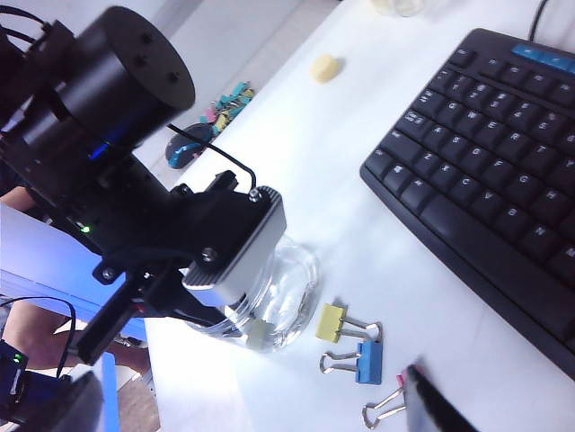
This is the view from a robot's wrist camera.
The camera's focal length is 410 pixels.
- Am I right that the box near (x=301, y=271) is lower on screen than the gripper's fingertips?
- No.
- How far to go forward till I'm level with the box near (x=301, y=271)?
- In the pointing direction, the distance still to close between the jaws and the box near (x=301, y=271) is 21.5 centimeters.
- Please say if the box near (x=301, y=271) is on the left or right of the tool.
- To reach the box near (x=301, y=271), the hand has to go right.
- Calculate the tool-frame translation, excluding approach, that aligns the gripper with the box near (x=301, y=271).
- The alignment correction needed for the box near (x=301, y=271) in the tool frame is 1.2 centimeters to the right and 14.6 centimeters down.
